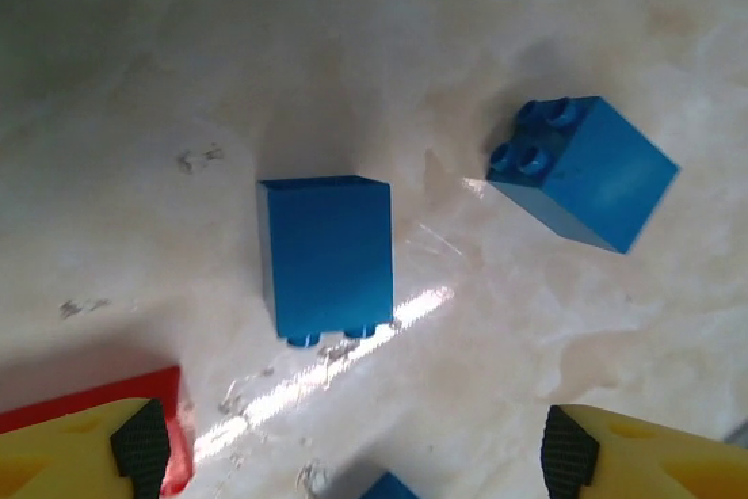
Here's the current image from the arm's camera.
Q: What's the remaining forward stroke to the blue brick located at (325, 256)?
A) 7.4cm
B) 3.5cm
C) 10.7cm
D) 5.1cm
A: D) 5.1cm
